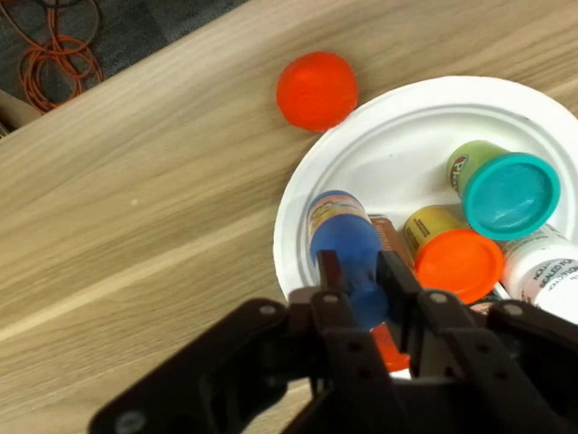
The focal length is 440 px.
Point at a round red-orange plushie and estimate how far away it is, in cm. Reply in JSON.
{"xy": [316, 83], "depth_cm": 23.0}
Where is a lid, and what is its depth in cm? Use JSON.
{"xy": [514, 187], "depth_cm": 24.9}
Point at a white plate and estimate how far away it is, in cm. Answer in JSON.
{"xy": [377, 157], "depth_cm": 29.1}
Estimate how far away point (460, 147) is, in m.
0.29
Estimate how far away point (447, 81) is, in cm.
25.5
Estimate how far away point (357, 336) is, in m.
0.10
